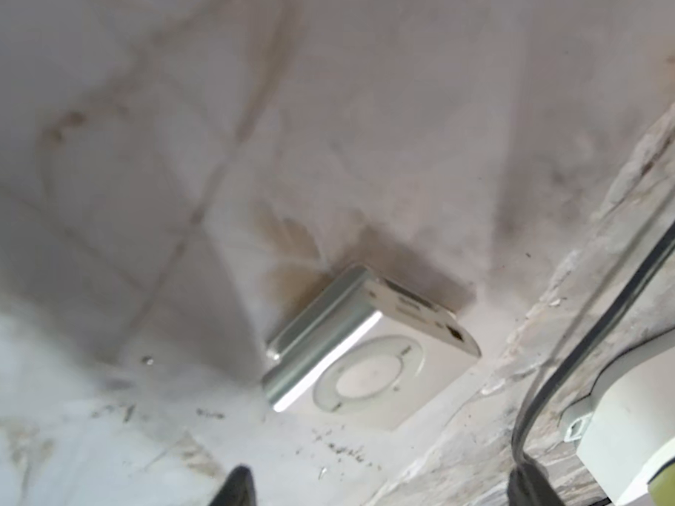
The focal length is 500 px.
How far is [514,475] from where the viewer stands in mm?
93

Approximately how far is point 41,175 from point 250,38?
3.0 cm

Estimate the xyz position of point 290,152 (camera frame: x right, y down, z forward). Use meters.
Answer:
(-0.007, -0.014, 0.074)

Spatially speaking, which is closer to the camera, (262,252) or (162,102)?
(162,102)

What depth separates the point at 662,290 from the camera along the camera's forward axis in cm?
15.5

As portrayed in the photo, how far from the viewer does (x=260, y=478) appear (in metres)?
0.141

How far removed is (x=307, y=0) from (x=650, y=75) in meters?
0.067

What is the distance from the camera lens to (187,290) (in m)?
0.086

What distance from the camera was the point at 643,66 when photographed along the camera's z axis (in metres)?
0.084

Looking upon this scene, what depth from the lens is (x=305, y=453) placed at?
14.1 cm

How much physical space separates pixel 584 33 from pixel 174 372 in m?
0.091

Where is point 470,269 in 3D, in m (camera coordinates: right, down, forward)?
(0.030, 0.003, 0.109)

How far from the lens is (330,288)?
0.316 feet

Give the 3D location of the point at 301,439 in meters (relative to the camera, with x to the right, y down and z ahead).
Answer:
(-0.008, 0.045, 0.135)

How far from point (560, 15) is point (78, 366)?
94 millimetres

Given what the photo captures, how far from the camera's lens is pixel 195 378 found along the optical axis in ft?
0.335

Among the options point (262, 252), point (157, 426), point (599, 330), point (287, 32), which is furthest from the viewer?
point (599, 330)

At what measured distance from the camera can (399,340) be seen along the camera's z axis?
9.6 centimetres

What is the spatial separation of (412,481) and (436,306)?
0.101 m

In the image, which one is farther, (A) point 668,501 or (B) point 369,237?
(A) point 668,501

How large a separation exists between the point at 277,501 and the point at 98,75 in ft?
0.429

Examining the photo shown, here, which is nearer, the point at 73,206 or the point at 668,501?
the point at 73,206

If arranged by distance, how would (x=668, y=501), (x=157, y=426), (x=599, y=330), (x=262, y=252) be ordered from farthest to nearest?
(x=668, y=501)
(x=599, y=330)
(x=157, y=426)
(x=262, y=252)
